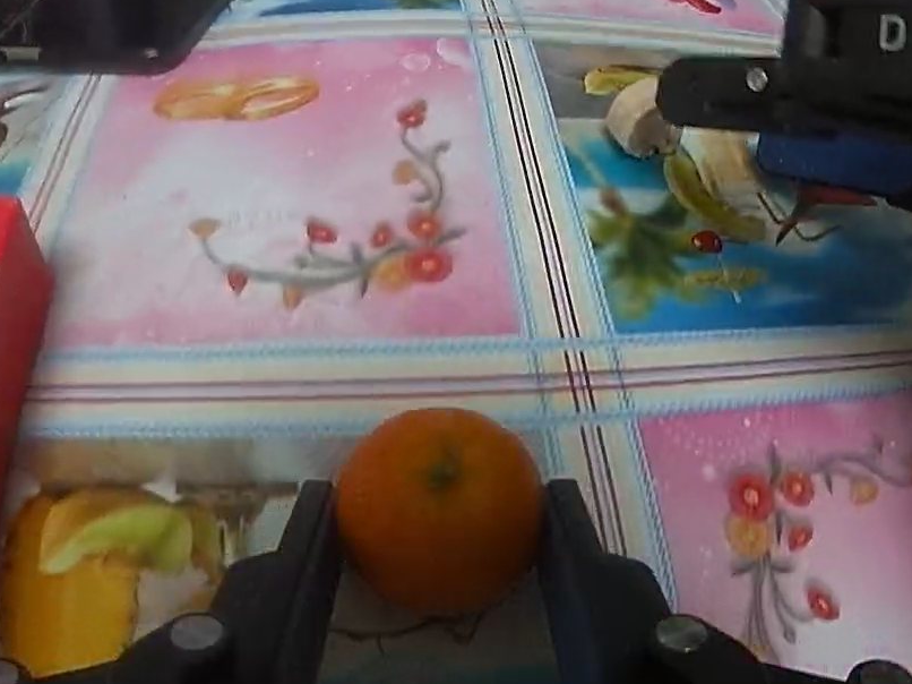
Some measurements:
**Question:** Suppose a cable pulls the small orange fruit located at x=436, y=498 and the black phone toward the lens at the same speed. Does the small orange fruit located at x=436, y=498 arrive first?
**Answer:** yes

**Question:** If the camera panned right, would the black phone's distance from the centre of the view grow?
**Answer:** yes

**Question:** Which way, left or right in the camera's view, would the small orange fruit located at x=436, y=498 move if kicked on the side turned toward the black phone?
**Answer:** right

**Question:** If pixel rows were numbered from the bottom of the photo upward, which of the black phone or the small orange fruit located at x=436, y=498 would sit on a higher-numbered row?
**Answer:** the black phone

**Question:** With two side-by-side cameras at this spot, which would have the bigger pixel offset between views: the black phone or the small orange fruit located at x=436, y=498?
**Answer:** the small orange fruit

